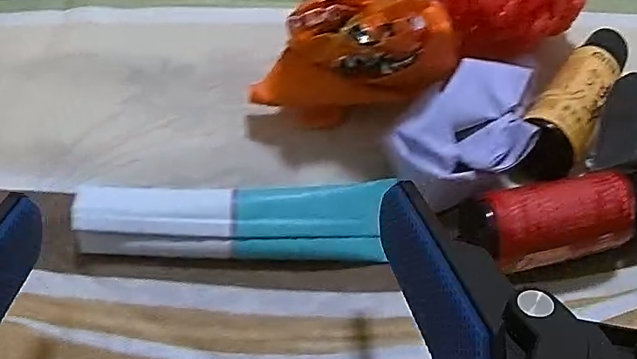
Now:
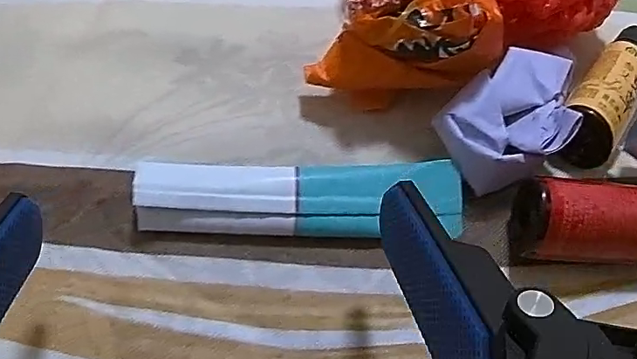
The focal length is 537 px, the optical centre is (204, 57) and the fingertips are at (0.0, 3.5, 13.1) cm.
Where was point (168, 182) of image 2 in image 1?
[108, 206]
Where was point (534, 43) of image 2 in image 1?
[491, 52]
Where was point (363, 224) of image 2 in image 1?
[303, 246]
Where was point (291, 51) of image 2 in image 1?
[240, 68]
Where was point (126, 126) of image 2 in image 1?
[75, 148]
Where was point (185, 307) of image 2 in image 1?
[124, 329]
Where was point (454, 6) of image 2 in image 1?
[396, 20]
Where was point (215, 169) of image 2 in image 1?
[152, 193]
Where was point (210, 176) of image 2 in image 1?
[148, 199]
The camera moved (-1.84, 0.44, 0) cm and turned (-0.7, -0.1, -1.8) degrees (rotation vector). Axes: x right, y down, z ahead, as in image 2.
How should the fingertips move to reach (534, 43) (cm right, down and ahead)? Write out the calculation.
Match in image 1: (491, 52)
Lens distortion: too large to triangulate
Depth ≈ 16.0 cm
Right of the camera ≈ 11.4 cm
Down from the camera ≈ -0.5 cm
Offset = (right, down, depth) − fingertips = (11.4, -0.5, 16.0) − (0.0, 3.5, 13.1) = (11.4, -4.0, 2.9) cm
If I closed now, would that point be between the fingertips? no
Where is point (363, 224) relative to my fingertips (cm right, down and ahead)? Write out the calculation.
Match in image 1: (303, 246)
Lens distortion: too large to triangulate
Depth ≈ 13.6 cm
Right of the camera ≈ 4.3 cm
Down from the camera ≈ 4.5 cm
Offset = (right, down, depth) − fingertips = (4.3, 4.5, 13.6) − (0.0, 3.5, 13.1) = (4.3, 1.0, 0.5) cm
If I closed now, would that point be between the fingertips? maybe
